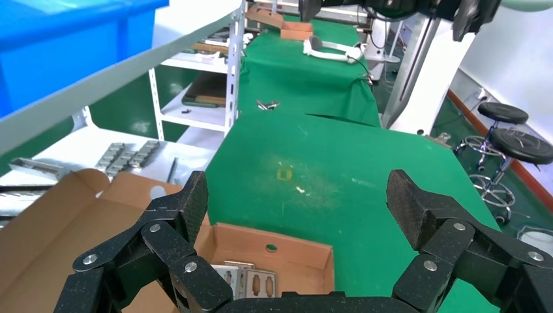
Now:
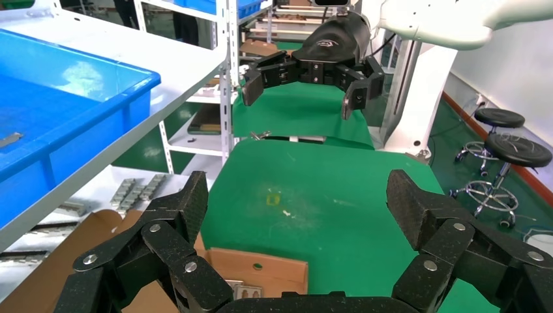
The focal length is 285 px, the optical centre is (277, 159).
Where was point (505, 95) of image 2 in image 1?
[507, 91]
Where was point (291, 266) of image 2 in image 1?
[311, 249]
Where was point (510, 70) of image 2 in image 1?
[517, 65]
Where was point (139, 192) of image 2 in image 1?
[128, 157]
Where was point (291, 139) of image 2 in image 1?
hidden
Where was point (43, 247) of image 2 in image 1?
[13, 212]
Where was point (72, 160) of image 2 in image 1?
[41, 80]
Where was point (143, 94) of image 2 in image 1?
[147, 12]
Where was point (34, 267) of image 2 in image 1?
out of view
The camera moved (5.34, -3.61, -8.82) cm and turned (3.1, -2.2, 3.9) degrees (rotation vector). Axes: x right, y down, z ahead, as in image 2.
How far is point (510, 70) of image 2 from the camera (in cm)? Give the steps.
Same point in image 1: (517, 65)
Lens distortion: small
With the camera's turn undone = (517, 65) rotated by (-3.1, 2.2, -3.9) degrees = (525, 62)
Shift in x = 525 - 510 = 15 px
Pixels from centre = 525 - 277 = 248 px
Depth = (focal length * move right - pixels from centre * move ahead) / shift = (285 * 5.34 - 248 * (-8.82)) / 15 = (1521.9 - (-2187.36)) / 15 = 3709.26 / 15 = 247.3 cm
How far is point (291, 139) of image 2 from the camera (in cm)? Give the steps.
Same point in image 1: hidden, so can't triangulate
Depth ~ 142.9 cm
